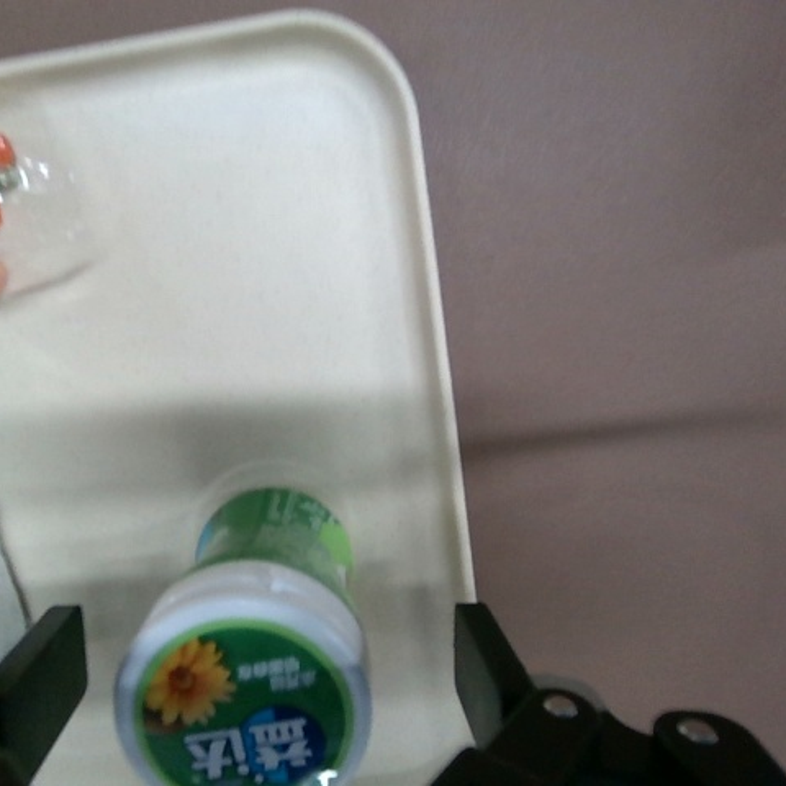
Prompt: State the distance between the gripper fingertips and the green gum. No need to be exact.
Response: 3 cm from the fingertips.

